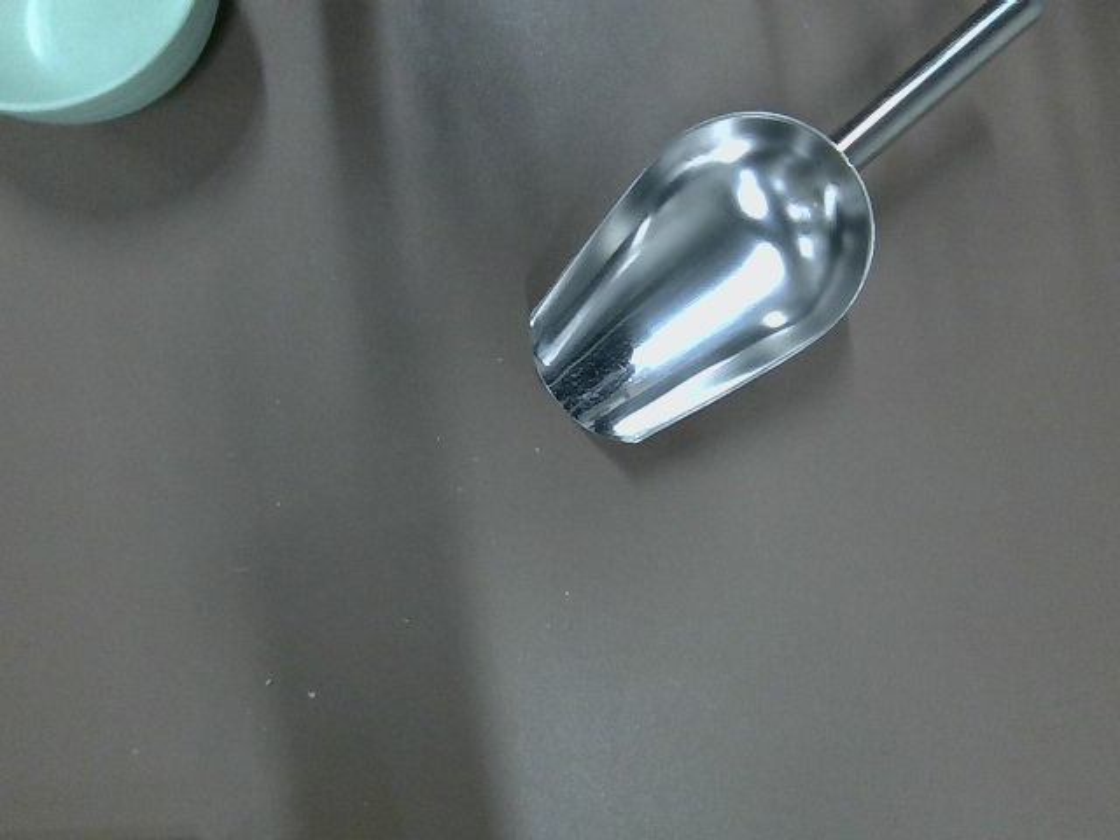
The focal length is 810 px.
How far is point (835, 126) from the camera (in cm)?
35.5
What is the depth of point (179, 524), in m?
0.348
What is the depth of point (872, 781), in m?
0.341
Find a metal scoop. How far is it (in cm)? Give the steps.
Position in the image: (732, 254)
Edge pixels: (712, 120), (869, 268)
Size in pixels = √((869 - 712)² + (268 - 120)²) = 216 px
Real size ≈ 8.4 cm
Depth = focal length × real size / size in pixels = 810 × 8.4 / 216 = 31.5 cm
